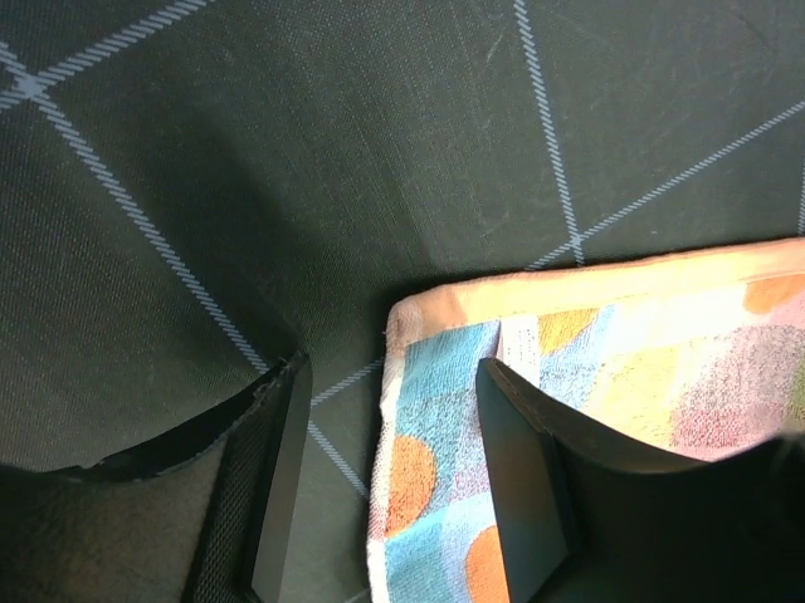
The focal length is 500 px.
Between the white care label and the towel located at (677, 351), the closer to the fingers is the white care label.
